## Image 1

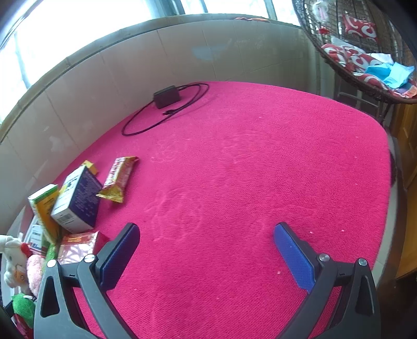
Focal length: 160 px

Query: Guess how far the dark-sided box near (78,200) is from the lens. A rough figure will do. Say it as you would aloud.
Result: Fifteen centimetres.
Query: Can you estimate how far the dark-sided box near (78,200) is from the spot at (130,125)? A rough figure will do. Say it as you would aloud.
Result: Twenty-eight centimetres.
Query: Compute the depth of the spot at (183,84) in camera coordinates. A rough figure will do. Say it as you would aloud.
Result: Fifty-one centimetres.
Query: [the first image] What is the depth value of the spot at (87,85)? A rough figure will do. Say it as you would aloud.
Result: Thirty-one centimetres.
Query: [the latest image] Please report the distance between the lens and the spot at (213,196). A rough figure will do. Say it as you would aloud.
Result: Fifteen centimetres.
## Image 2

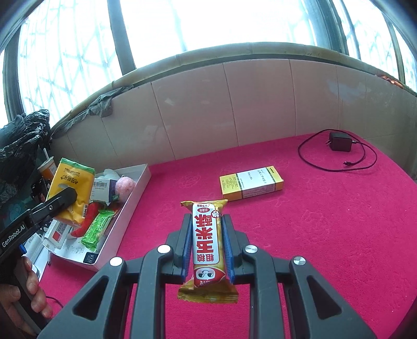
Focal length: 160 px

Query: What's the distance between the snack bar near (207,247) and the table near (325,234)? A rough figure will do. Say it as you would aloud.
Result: Twenty centimetres.
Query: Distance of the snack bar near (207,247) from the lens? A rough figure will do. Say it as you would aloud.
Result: Nine centimetres.
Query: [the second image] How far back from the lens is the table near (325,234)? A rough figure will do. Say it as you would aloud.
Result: Eighteen centimetres.
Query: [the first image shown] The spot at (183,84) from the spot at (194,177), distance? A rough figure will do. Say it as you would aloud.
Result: Forty-eight centimetres.
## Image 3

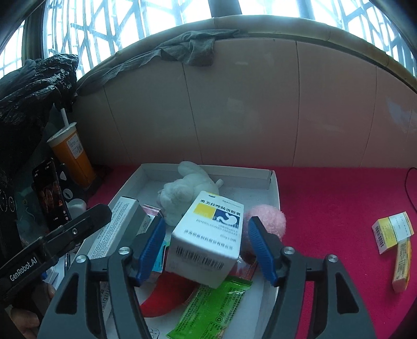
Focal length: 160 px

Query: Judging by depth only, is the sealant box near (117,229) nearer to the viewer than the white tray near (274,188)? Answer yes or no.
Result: Yes.
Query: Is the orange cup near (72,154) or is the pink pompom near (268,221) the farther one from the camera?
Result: The orange cup.
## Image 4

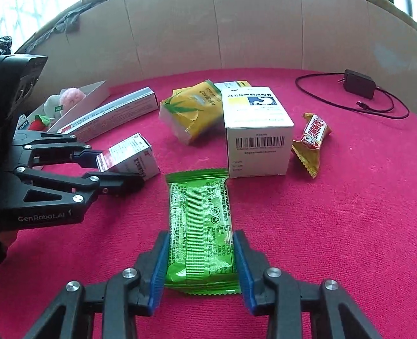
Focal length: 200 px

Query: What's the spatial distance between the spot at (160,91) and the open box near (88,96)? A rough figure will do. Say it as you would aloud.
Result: Fifteen centimetres.
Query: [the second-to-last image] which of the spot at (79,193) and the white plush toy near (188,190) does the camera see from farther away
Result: The spot at (79,193).
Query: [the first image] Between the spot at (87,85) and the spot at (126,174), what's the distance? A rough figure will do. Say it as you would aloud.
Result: Thirty-six centimetres.
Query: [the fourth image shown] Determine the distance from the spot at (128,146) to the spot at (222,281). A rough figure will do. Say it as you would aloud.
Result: Fourteen centimetres.
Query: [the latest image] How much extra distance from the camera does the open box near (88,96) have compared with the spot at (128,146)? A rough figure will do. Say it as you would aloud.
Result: Sixteen centimetres.
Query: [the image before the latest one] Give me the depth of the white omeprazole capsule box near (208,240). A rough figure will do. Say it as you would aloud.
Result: Ten centimetres.
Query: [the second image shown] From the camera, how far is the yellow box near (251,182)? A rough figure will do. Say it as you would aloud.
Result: Twenty-nine centimetres.
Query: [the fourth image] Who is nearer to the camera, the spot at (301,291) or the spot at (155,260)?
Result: The spot at (301,291).
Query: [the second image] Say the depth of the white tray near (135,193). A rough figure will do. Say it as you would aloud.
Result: Thirty-four centimetres.
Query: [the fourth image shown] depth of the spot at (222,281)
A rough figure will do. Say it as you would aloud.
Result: Ten centimetres.
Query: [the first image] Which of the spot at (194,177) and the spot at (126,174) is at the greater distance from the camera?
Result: The spot at (126,174).
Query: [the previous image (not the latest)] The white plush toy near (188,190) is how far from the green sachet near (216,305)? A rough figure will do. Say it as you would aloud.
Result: Fifteen centimetres.
